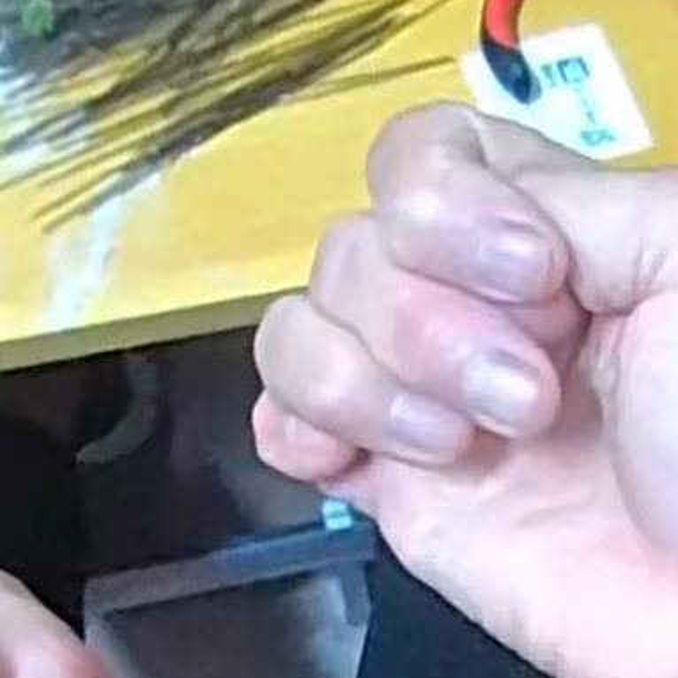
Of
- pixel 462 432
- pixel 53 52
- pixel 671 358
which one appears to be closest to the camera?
pixel 671 358

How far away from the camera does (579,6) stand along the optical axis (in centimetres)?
49.4

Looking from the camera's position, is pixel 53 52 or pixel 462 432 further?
pixel 53 52

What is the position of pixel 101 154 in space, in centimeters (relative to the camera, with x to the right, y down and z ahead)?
(-7.8, -6.1, 48.6)

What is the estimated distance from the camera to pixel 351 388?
21.8cm

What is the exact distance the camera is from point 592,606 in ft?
0.69

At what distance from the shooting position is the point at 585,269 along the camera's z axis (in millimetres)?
208

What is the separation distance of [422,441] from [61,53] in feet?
1.10

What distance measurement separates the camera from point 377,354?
213 mm

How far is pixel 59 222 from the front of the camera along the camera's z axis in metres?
0.47

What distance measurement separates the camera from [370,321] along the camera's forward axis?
0.21 meters

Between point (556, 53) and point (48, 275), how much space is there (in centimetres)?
18.6

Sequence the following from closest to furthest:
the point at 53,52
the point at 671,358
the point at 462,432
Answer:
1. the point at 671,358
2. the point at 462,432
3. the point at 53,52

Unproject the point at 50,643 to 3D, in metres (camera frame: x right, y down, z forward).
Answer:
(-0.036, 0.038, 0.175)

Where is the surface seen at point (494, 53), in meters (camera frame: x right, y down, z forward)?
(0.053, -0.094, 0.473)

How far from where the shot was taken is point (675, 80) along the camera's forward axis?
0.47m

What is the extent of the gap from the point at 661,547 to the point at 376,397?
5.0 cm

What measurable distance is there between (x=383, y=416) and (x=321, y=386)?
0.45 inches

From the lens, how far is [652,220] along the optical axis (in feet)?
0.66

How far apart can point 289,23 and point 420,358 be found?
1.064ft
